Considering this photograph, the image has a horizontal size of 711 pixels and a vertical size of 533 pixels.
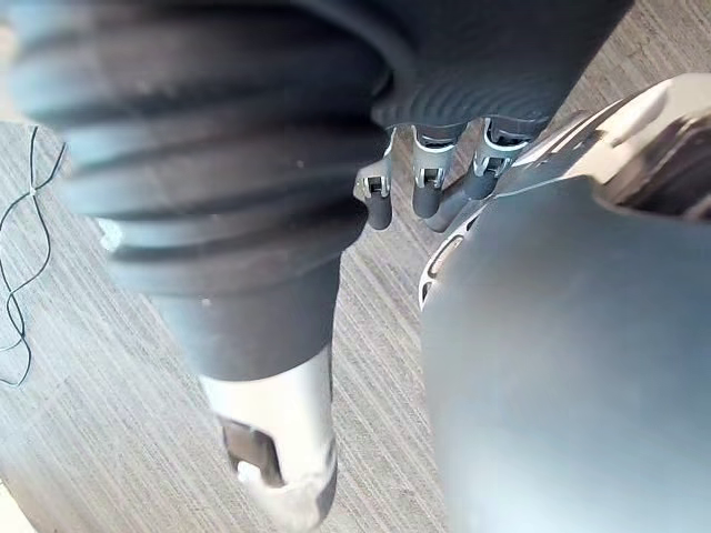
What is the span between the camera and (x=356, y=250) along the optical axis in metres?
0.63

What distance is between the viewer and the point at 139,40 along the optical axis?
0.139 feet

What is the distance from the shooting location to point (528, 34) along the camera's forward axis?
7.0 centimetres

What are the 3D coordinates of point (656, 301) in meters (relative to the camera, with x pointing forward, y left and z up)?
(0.082, -0.076, -0.005)

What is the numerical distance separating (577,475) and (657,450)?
0.66 inches

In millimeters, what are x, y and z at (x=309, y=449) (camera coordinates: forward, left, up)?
(83, 9, -42)

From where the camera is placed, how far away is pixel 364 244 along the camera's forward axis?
624 millimetres

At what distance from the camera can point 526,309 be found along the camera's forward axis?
10.6 centimetres

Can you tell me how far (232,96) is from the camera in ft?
0.16

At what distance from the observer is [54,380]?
1.02 meters

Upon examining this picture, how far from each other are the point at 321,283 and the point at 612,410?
72 millimetres

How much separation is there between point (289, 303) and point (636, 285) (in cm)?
8.9

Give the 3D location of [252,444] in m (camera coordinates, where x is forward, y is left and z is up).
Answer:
(0.077, 0.022, -0.038)

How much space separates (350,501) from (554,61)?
0.93 m

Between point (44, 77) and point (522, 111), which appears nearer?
point (44, 77)

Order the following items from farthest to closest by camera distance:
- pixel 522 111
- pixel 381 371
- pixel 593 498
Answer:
pixel 381 371, pixel 522 111, pixel 593 498

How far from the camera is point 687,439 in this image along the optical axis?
6.4 centimetres

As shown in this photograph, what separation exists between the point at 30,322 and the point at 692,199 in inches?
54.21

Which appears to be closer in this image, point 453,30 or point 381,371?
point 453,30

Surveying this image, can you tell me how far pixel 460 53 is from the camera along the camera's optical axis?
2.71 inches

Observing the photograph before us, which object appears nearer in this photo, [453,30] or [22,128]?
[453,30]

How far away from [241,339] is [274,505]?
0.05 metres

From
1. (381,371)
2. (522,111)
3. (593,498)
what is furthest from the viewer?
(381,371)
